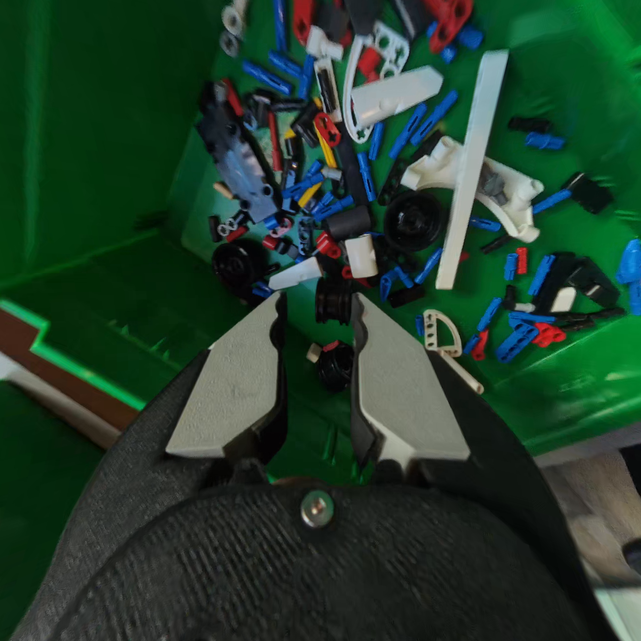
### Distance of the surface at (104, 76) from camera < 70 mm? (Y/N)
N

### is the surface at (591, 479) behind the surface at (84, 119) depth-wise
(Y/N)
Y

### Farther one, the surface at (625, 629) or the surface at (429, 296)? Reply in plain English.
The farther one is the surface at (625, 629).

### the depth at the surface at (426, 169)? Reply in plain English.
About 134 mm.

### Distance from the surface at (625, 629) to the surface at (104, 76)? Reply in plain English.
Looks like 2799 mm.

